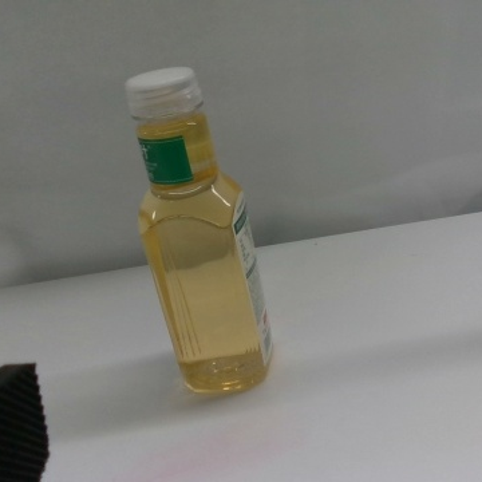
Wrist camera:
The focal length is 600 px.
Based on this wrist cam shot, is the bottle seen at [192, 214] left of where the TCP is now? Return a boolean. true
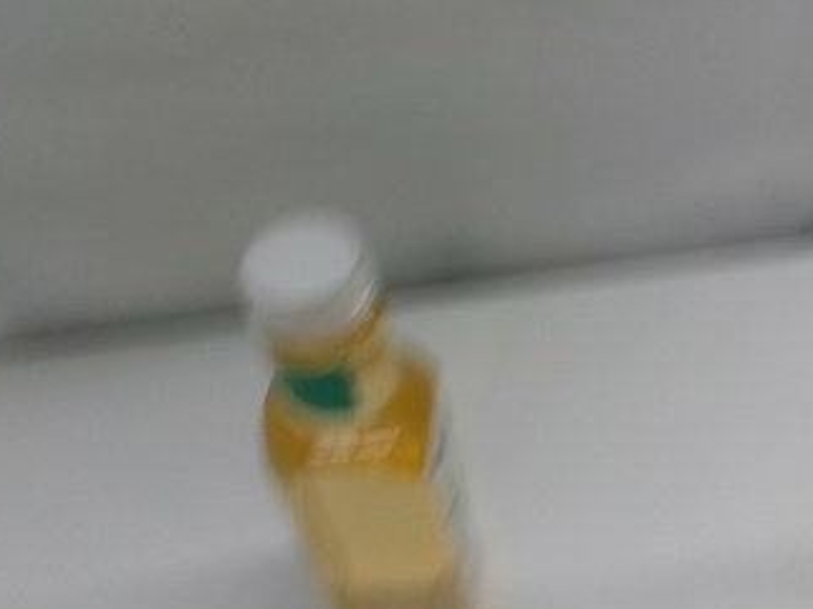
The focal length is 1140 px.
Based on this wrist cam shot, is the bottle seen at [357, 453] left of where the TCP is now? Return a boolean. true
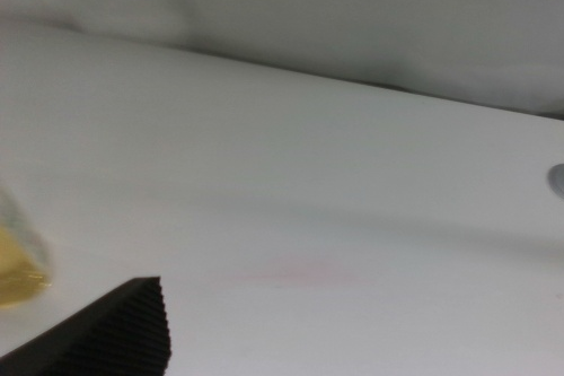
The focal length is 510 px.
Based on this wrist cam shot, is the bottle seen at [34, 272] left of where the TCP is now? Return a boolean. true
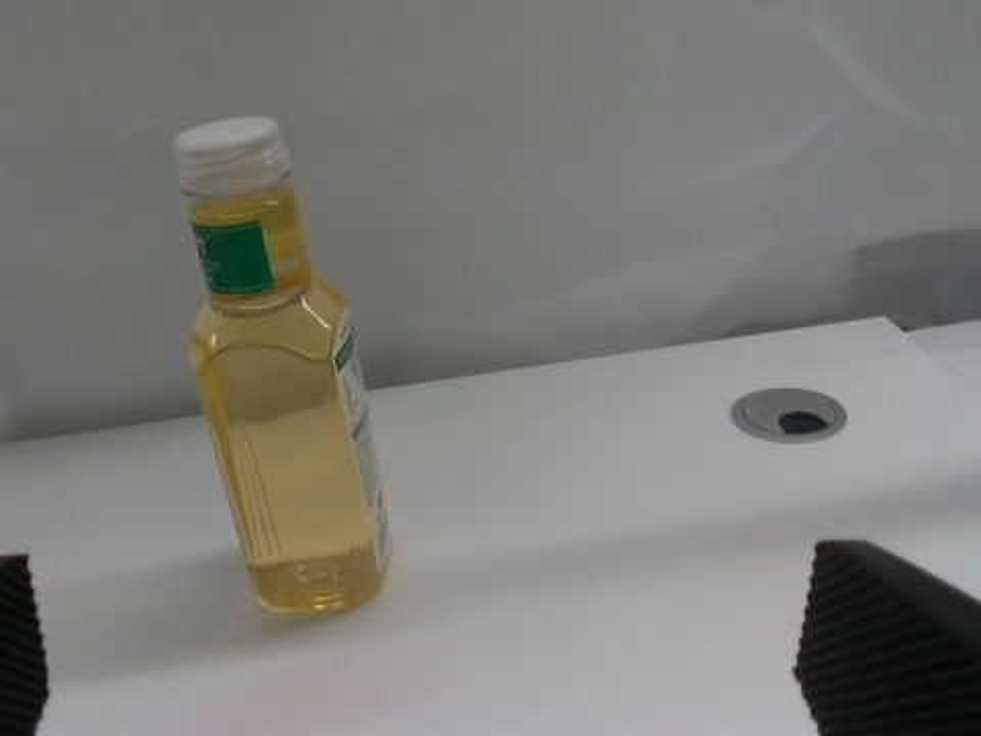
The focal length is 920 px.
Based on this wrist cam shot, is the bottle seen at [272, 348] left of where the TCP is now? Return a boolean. true
